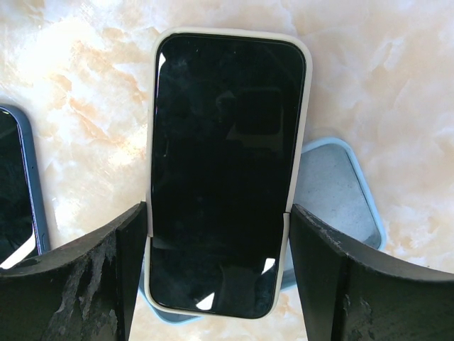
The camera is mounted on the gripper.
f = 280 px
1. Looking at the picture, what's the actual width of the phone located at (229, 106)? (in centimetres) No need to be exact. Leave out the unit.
7
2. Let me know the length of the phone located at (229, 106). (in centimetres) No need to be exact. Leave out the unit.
15
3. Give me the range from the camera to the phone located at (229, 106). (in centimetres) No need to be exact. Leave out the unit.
13
